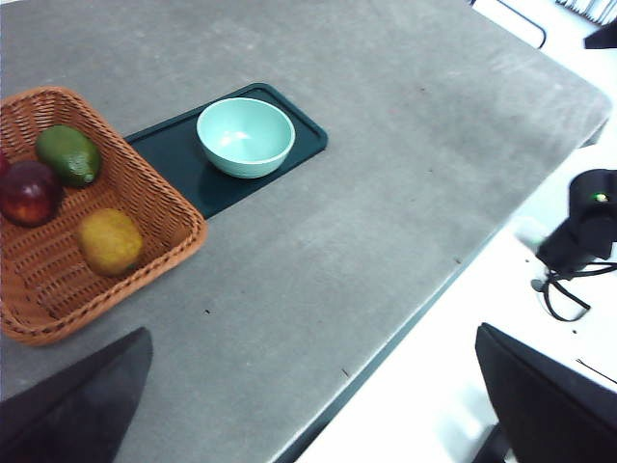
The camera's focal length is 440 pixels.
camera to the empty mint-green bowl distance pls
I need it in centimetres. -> 61.0cm
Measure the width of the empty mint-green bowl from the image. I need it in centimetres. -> 12.5cm
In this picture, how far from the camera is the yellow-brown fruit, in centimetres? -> 42.6cm
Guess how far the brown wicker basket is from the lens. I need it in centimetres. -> 46.3cm
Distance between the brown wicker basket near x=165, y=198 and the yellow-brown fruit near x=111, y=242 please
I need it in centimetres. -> 7.1cm
